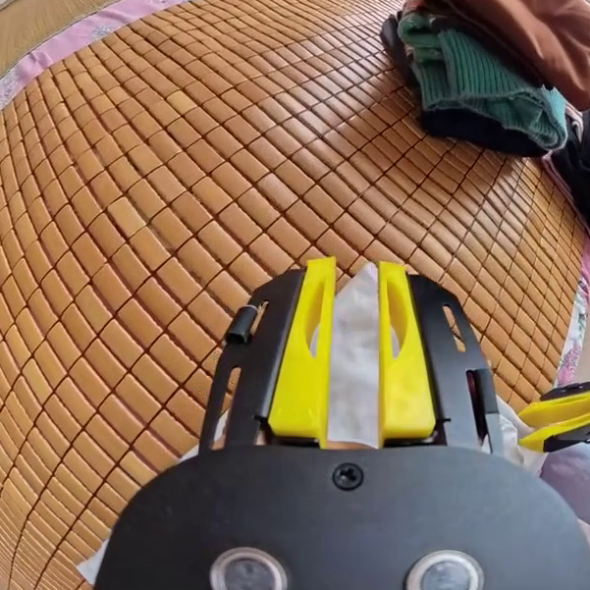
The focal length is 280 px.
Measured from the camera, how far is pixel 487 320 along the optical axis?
27.8 centimetres

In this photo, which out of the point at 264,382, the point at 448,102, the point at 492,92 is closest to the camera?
the point at 264,382

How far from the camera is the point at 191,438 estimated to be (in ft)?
0.732

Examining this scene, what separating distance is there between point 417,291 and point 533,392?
1.146ft

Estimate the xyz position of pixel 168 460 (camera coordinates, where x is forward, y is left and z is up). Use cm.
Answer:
(21.5, 11.7, -14.6)

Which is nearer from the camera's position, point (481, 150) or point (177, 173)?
point (177, 173)

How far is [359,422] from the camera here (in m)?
0.236

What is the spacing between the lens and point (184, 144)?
26.9 cm

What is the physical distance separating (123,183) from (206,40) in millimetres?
270

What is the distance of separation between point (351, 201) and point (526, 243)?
0.290 metres

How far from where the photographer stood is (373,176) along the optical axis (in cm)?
29.5

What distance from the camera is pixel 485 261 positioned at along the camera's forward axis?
0.965 ft

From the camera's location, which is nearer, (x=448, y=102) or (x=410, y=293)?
(x=410, y=293)

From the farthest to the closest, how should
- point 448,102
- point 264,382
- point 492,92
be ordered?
point 448,102 > point 492,92 > point 264,382

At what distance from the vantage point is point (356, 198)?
0.940ft

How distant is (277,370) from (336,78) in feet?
1.363

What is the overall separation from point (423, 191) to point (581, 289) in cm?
37.9

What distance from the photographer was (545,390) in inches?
10.79

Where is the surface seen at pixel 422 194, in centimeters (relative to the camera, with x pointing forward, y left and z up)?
(29.8, -15.4, 12.2)

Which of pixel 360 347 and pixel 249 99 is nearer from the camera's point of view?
pixel 360 347

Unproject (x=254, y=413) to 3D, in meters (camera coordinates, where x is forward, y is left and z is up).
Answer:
(0.070, 0.011, -0.031)

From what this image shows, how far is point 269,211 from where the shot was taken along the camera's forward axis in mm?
271

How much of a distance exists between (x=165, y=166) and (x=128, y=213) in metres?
0.063
